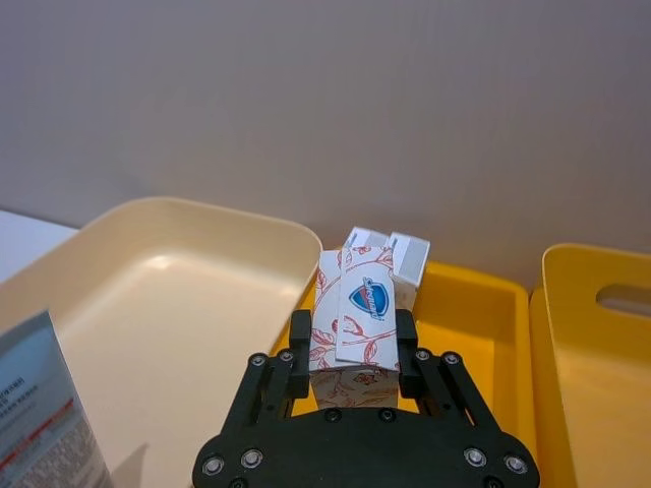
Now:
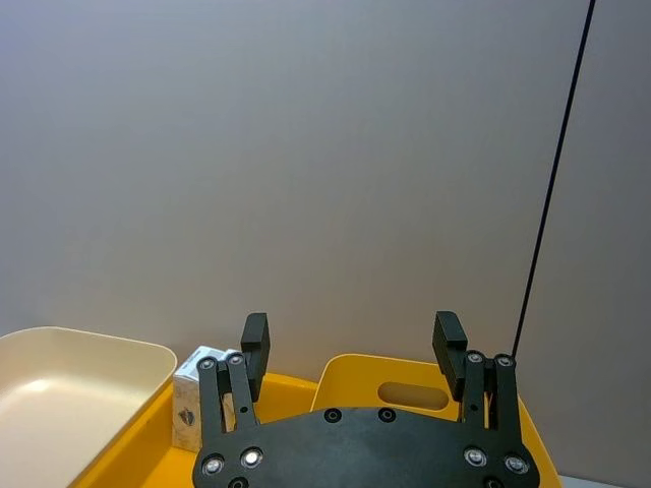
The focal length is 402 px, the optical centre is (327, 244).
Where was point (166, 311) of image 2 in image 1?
[307, 182]
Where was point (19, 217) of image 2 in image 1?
[109, 52]
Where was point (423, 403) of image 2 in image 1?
out of view
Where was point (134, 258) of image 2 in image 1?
[265, 108]
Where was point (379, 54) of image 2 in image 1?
out of view
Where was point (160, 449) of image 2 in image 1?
hidden
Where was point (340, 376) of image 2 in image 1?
[554, 277]
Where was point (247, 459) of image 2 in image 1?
on the gripper
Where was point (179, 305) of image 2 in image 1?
[325, 174]
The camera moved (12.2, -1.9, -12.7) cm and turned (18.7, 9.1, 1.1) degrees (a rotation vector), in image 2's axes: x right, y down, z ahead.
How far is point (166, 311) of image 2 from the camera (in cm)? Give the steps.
Same point in image 1: (307, 182)
Lens distortion: small
Without the rotation = (307, 182) rotated by (-18.7, -9.1, -1.1) degrees = (241, 316)
Parallax in x = 241 - 166 = 75 px
Pixels from centre = 241 - 327 = -86 px
Depth = (focal length * move right - pixels from centre * move ahead) / parallax = (402 * 12.2 - (-86) * (-12.7)) / 75 = (4904.4 - 1092.2) / 75 = 3812.2 / 75 = 50.8 cm
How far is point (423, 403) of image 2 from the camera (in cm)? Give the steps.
Same point in image 1: out of view, so can't triangulate
Depth ≈ 46.4 cm
